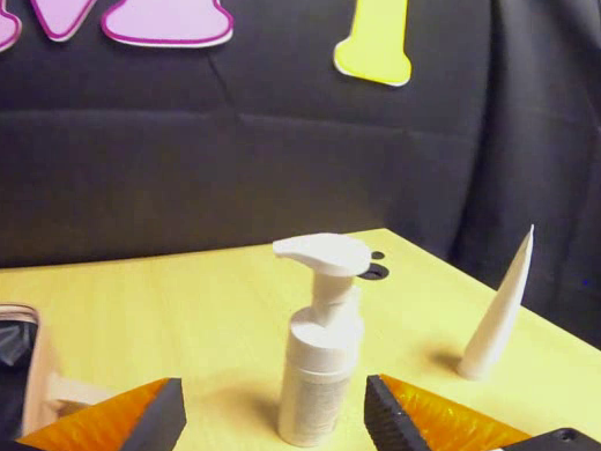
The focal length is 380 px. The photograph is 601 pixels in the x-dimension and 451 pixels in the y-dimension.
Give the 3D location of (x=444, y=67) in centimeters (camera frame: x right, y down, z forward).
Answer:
(26.0, -31.2, 56.5)

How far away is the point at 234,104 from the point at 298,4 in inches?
7.05

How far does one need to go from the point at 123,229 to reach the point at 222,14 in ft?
1.12

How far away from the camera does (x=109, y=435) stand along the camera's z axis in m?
0.09

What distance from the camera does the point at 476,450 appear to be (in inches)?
3.08

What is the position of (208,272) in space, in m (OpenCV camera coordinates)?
(-0.126, 0.074, 0.496)

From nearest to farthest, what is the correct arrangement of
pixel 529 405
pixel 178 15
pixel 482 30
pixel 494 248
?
pixel 529 405 → pixel 178 15 → pixel 482 30 → pixel 494 248

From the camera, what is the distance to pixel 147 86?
367mm

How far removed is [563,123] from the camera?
60.7 centimetres

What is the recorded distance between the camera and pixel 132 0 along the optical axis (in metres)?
0.30

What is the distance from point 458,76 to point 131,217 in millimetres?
614

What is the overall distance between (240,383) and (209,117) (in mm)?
340

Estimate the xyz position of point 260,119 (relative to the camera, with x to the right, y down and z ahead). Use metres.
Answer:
(-0.050, -0.155, 0.456)

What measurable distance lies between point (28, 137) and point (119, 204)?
0.513 feet

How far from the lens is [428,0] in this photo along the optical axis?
492 millimetres

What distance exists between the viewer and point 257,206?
21.05 inches

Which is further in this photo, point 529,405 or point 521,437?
point 529,405

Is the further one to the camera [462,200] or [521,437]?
[462,200]

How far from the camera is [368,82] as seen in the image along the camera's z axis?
1.659 ft

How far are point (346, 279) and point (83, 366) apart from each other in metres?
0.28

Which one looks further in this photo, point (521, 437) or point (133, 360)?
point (133, 360)

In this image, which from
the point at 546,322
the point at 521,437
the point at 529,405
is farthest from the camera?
the point at 546,322

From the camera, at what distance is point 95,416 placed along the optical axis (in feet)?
0.32
